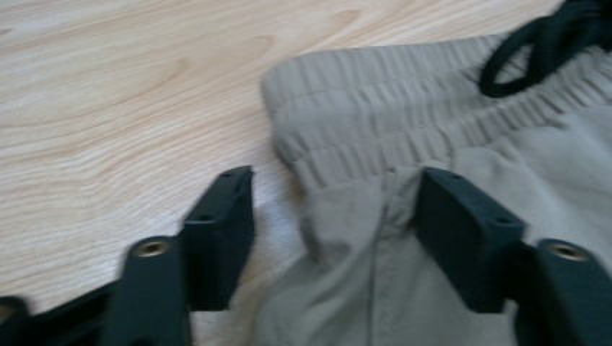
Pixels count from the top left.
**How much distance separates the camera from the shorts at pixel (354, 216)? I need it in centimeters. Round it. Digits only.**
9

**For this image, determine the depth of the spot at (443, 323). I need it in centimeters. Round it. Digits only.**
8

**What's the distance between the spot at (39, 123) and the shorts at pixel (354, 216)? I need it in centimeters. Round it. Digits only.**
13

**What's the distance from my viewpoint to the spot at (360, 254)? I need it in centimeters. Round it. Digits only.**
9

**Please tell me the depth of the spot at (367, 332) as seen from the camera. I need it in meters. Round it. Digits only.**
0.08

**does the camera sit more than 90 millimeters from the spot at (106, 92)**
Yes

